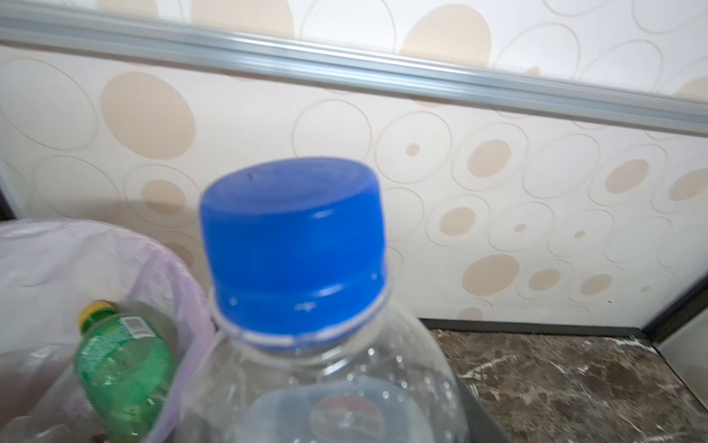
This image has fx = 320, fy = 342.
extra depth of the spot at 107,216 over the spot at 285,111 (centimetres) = 6.3
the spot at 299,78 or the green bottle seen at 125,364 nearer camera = green bottle seen at 125,364
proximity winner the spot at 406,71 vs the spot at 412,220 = spot at 406,71
